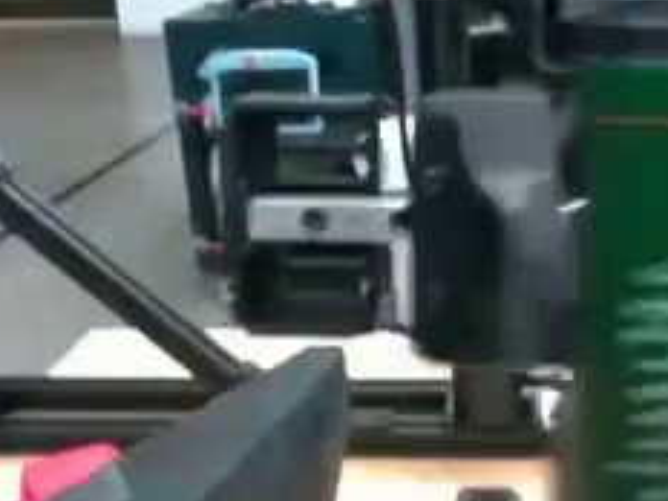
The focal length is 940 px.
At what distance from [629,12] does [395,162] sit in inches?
5.49

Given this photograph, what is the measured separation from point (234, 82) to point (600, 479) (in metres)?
2.625

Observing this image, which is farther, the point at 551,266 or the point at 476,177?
the point at 476,177

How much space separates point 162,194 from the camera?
12.670 ft

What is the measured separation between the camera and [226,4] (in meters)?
2.887

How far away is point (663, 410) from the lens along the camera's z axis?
9.4 centimetres

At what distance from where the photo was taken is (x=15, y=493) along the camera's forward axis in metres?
0.642

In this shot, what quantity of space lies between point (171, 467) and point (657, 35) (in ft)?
0.187

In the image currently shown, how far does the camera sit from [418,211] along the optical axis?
0.202 meters

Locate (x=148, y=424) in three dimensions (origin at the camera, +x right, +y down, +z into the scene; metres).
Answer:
(-0.123, 0.119, 0.680)

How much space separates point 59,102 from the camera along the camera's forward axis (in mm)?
5204

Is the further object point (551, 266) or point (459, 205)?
point (459, 205)

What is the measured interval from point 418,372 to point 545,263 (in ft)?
1.863

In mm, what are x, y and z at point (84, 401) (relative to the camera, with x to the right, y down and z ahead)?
(-173, 108, 716)

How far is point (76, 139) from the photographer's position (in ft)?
14.894

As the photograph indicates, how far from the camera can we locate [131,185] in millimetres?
4040

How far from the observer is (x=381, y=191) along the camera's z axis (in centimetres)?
22.6

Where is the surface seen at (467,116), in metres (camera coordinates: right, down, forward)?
(0.028, -0.028, 0.194)

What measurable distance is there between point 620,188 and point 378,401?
1.930 feet
